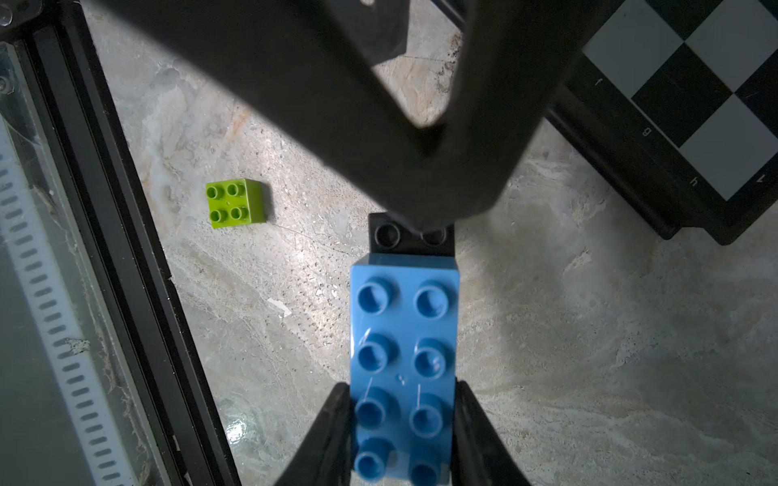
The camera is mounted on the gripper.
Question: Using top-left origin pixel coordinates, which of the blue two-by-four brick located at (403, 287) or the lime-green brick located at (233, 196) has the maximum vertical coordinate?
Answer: the blue two-by-four brick

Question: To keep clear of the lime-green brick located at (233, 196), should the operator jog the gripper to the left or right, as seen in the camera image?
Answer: right

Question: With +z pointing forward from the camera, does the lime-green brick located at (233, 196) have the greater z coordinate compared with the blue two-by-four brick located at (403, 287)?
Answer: yes

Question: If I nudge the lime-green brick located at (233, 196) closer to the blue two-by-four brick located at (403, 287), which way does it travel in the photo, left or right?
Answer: right

